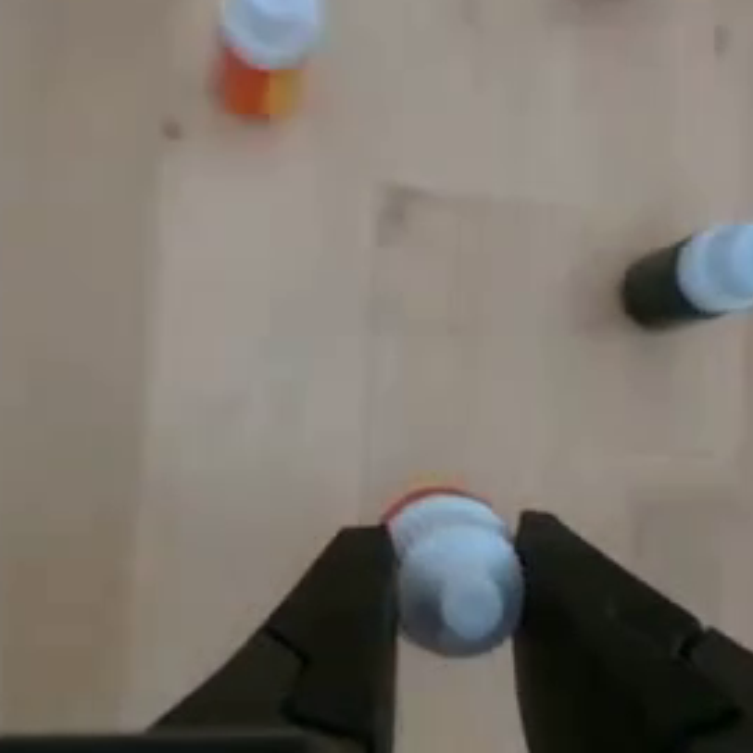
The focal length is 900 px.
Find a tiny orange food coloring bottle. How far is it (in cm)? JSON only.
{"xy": [268, 29], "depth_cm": 15.9}
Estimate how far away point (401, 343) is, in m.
0.182
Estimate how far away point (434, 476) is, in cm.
18.1
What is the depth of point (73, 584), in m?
0.164
